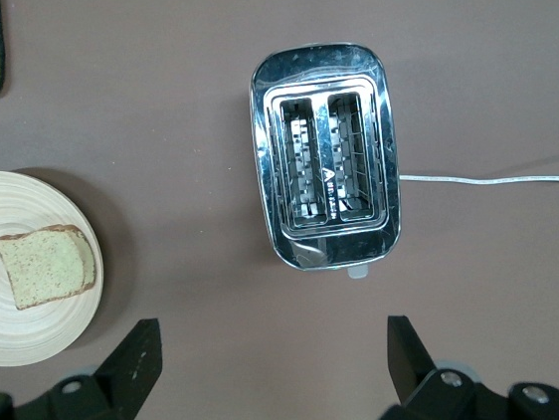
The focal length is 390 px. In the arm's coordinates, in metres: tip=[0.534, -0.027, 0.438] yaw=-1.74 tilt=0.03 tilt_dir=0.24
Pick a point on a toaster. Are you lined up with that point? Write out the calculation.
Toaster: at (326, 183)
Spot straight below the gripper: (291, 216)
Offset right in the picture: about 0.040 m
Offset up in the picture: about 0.037 m
Picture right, in the arm's axes = (cos(yaw), sin(yaw)) = (cos(-1.74), sin(-1.74)) = (-0.168, -0.986)
Picture up, in the arm's axes = (-sin(yaw), cos(yaw)) = (0.986, -0.168)
Move = offset right * picture right + offset up * picture up = 0.040 * (-0.168, -0.986) + 0.037 * (0.986, -0.168) = (0.030, -0.046) m
Target = tip + move = (0.534, -0.027) + (0.030, -0.046) = (0.564, -0.073) m
Distance to move = sqrt(0.030^2 + (-0.046)^2) = 0.055 m
Lined up (within 0.02 m)? 0.055 >= 0.02, so no
